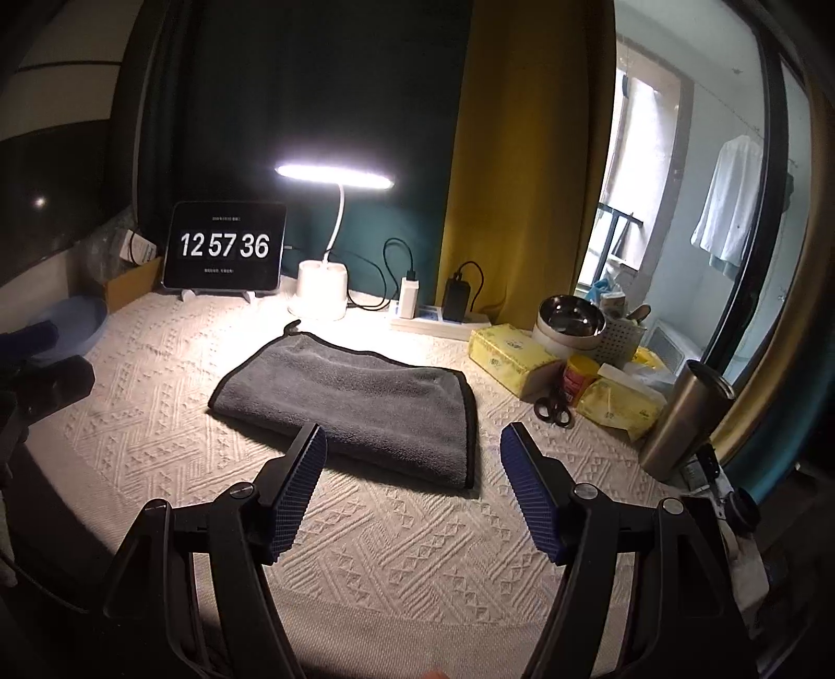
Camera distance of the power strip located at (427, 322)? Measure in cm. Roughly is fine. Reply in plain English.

From where the picture was taken, the power strip located at (427, 322) is about 55cm away.

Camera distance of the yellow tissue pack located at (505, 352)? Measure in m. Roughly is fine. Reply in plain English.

From the lens, the yellow tissue pack located at (505, 352) is about 0.45m away.

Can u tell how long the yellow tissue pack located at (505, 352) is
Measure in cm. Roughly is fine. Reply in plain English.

The object referred to as the yellow tissue pack located at (505, 352) is roughly 14cm long.

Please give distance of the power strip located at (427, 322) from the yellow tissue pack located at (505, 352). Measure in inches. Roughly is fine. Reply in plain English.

The distance separating the power strip located at (427, 322) and the yellow tissue pack located at (505, 352) is roughly 6in.

